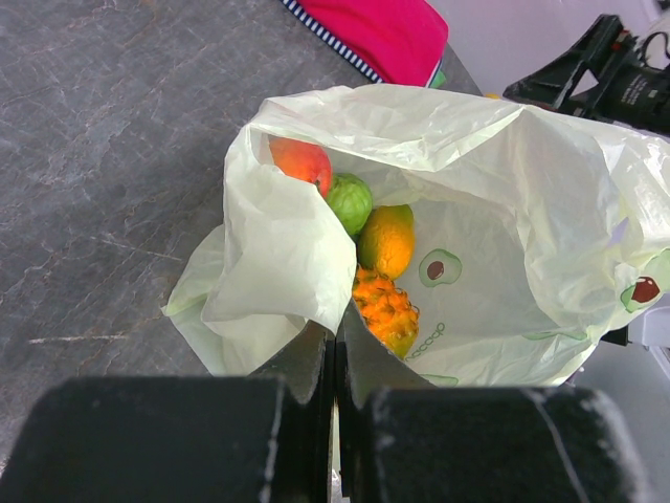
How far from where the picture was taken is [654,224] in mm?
209

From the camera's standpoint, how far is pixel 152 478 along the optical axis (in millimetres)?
29

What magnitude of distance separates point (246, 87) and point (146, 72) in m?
0.108

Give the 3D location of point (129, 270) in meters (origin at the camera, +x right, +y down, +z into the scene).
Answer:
(-0.187, 0.016, 0.360)

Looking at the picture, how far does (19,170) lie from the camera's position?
0.336m

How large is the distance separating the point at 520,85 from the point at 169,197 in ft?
1.369

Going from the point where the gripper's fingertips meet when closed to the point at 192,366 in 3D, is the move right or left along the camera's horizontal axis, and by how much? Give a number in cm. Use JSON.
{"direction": "left", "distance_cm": 13.2}

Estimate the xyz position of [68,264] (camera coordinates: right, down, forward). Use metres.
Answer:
(-0.226, 0.009, 0.337)

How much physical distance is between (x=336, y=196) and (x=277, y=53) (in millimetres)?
256

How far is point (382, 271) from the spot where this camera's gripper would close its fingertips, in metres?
0.245

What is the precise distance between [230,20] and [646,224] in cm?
48.4

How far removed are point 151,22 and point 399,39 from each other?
0.333m

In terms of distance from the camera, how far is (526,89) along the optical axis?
1.573ft

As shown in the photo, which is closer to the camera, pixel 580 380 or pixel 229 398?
pixel 229 398

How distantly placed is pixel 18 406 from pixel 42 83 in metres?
0.273

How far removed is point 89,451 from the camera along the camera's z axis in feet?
0.099

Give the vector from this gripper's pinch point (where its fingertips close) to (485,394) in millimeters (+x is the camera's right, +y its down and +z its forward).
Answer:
(14, -7, -116)

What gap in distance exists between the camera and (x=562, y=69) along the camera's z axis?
1.477 feet

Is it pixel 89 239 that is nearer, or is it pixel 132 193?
pixel 89 239

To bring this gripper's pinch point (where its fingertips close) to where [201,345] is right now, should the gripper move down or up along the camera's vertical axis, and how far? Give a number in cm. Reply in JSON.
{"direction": "down", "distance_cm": 6.6}

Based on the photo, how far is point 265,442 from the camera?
1.29 inches

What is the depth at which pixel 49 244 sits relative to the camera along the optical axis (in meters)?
0.333

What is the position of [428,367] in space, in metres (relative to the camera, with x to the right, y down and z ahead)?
(0.077, 0.100, 0.359)

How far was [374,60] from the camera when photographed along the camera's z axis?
561 mm

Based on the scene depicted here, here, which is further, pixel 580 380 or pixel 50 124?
pixel 580 380

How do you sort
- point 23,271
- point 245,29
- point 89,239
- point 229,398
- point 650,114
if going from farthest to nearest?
point 245,29 > point 650,114 > point 89,239 > point 23,271 > point 229,398

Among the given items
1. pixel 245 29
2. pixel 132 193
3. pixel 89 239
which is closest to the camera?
pixel 89 239
